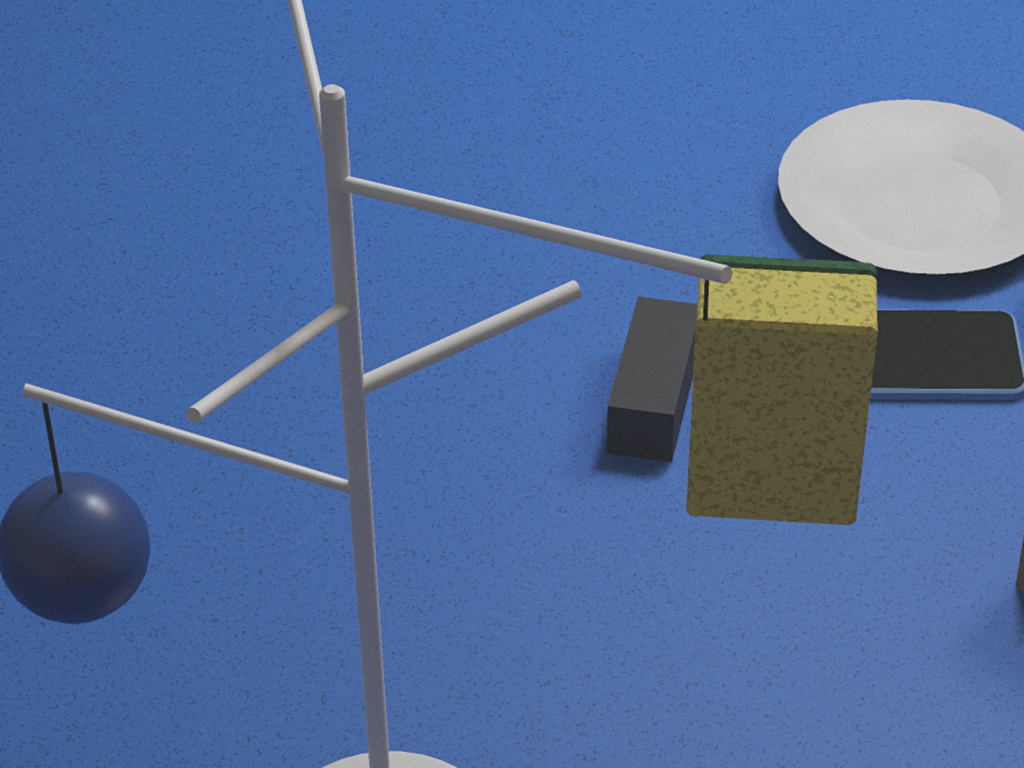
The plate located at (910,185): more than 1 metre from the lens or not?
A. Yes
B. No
A
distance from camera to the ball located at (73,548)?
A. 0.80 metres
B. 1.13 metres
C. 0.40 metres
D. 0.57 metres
B
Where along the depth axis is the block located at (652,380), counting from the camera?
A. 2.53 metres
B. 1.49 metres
B
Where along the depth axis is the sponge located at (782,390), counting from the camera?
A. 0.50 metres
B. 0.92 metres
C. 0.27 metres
B
